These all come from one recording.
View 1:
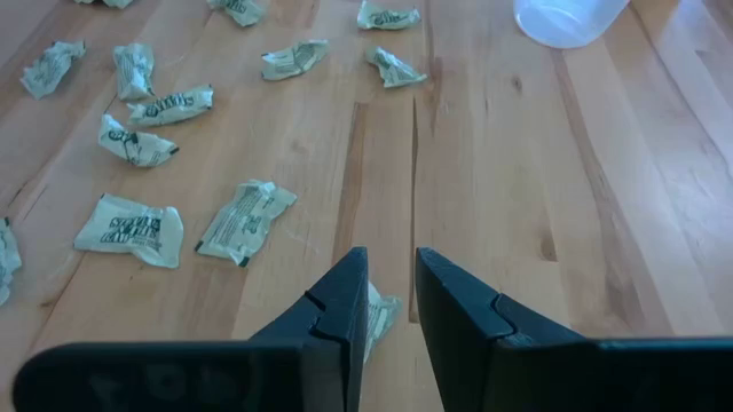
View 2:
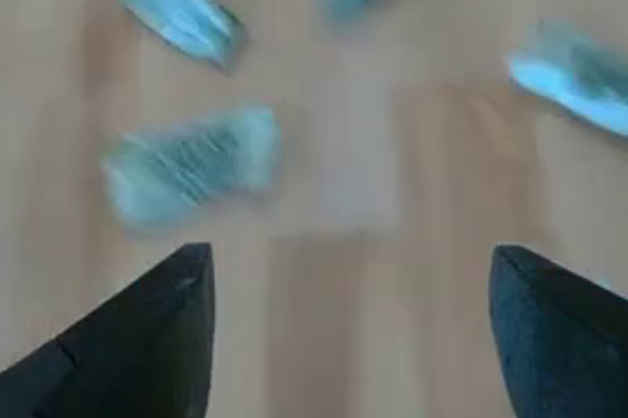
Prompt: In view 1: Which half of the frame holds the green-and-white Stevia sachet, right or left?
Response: left

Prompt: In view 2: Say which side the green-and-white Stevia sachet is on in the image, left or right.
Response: left

